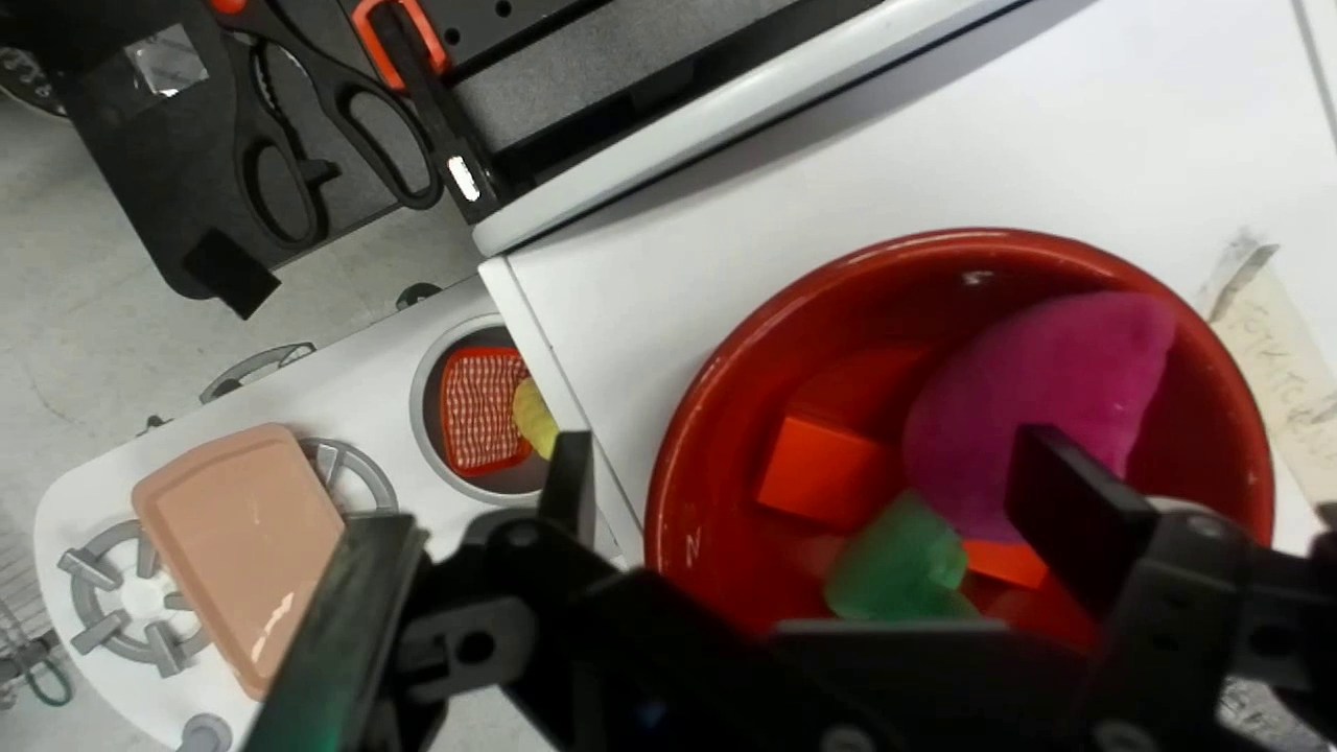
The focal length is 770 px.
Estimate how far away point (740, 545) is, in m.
0.232
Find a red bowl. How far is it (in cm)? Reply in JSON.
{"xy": [902, 299], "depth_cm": 21.2}
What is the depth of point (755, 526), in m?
0.236
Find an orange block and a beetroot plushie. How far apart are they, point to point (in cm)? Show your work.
Orange block: pixel (828, 484), depth ≈ 23.0 cm
Beetroot plushie: pixel (1060, 367), depth ≈ 18.0 cm
Offset across the image ≈ 5.6 cm
Depth offset = 23.0 - 18.0 = 5.0 cm
Total distance = √(offset across the image² + depth offset²) = √(5.6² + 5.0²) = 7.5 cm
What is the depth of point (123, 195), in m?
0.360
